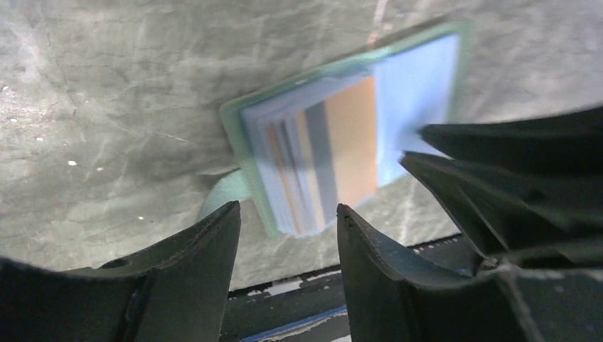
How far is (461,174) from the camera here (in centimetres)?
16.9

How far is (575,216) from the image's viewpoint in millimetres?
124

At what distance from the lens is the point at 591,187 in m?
0.124

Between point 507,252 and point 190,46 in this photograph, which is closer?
point 190,46

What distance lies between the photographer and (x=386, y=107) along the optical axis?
0.629 ft

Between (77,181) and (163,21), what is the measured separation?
85mm

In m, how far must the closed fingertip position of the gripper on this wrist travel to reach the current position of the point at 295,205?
0.039

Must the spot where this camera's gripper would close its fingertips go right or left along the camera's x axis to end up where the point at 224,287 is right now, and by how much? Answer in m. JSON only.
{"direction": "left", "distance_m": 0.022}

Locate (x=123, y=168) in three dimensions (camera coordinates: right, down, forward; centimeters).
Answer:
(-8.7, -0.2, 15.0)

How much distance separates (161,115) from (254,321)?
0.198m

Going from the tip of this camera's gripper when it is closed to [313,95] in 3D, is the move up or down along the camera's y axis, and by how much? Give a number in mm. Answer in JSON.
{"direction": "up", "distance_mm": 57}

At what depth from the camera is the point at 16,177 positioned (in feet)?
0.433

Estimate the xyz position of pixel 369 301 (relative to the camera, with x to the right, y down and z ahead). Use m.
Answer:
(0.016, 0.031, 0.073)

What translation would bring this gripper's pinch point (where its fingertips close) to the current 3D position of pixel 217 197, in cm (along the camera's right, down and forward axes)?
(-4.3, -0.3, 3.4)

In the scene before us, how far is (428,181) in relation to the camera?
0.638 feet

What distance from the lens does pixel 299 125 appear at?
0.159 metres

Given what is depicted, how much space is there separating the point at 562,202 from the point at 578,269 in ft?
0.178

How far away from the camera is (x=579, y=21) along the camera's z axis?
0.798 ft

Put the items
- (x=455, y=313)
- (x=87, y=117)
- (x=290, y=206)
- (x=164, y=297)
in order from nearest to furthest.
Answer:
(x=455, y=313)
(x=164, y=297)
(x=87, y=117)
(x=290, y=206)

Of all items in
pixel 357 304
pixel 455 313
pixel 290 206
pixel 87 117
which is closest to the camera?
pixel 455 313

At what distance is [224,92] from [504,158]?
164 millimetres

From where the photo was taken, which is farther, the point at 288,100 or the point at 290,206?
the point at 290,206

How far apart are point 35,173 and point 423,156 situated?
202 millimetres

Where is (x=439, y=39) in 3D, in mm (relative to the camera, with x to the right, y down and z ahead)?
(87, -84, 192)

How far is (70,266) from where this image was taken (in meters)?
0.165

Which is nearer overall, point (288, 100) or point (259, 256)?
point (288, 100)

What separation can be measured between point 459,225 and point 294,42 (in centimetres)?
14.9
